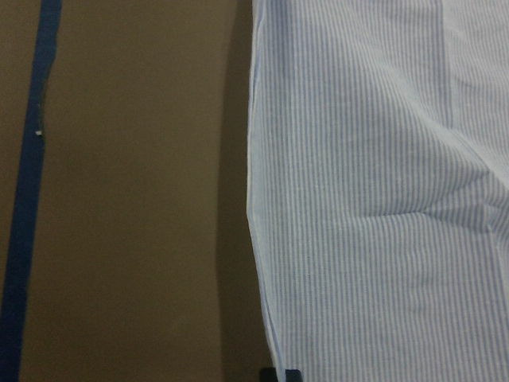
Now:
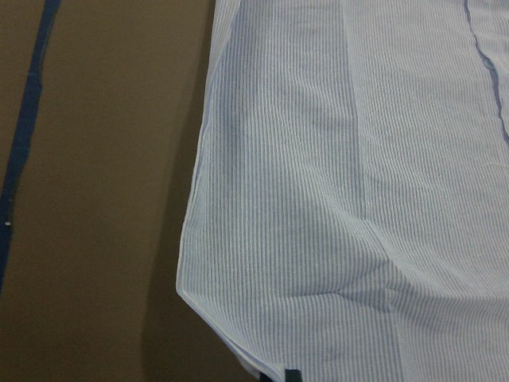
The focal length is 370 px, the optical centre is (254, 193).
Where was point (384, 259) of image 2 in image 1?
[483, 170]
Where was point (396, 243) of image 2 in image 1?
[490, 155]
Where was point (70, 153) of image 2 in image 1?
[103, 51]
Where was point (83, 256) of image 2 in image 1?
[127, 169]
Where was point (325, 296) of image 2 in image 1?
[410, 215]
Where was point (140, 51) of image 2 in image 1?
out of view
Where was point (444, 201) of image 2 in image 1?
out of view
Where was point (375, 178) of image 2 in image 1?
[464, 80]
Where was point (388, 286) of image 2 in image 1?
[487, 202]
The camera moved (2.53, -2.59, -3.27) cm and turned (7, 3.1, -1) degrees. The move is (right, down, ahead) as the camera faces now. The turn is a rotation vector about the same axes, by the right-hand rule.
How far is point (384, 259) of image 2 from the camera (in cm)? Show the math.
In image 1: (483, 170)
Lens distortion: small
Without the rotation = (483, 170) rotated by (-7, -3.1, 1) degrees = (456, 219)
Shift in x = 456 - 384 = 72 px
Pixels from centre = 456 - 254 = 202 px
Depth = (focal length × move right - pixels from centre × move ahead) / shift = (370 × 2.53 - 202 × (-3.27)) / 72 = (936.1 - (-660.54)) / 72 = 1596.64 / 72 = 22.2 cm
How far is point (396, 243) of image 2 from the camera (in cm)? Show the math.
In image 1: (490, 155)
Lens distortion: small
Without the rotation = (490, 155) rotated by (-7, -3.1, 1) degrees = (462, 205)
Shift in x = 462 - 396 = 66 px
Pixels from centre = 462 - 254 = 208 px
Depth = (focal length × move right - pixels from centre × move ahead) / shift = (370 × 2.53 - 208 × (-3.27)) / 66 = (936.1 - (-680.16)) / 66 = 1616.26 / 66 = 24.5 cm
